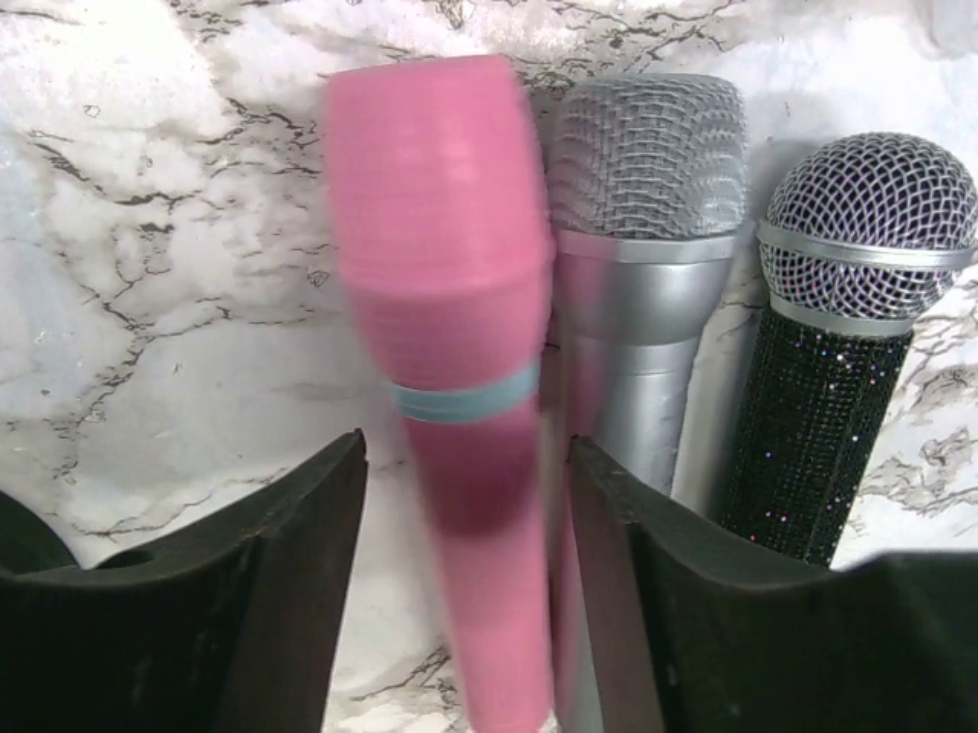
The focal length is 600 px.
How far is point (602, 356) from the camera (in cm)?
13.7
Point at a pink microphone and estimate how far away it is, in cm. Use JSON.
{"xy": [436, 194], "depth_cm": 10.7}
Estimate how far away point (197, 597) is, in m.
0.064
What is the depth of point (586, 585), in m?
0.124
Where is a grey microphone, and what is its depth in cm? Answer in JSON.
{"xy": [647, 176], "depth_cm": 11.8}
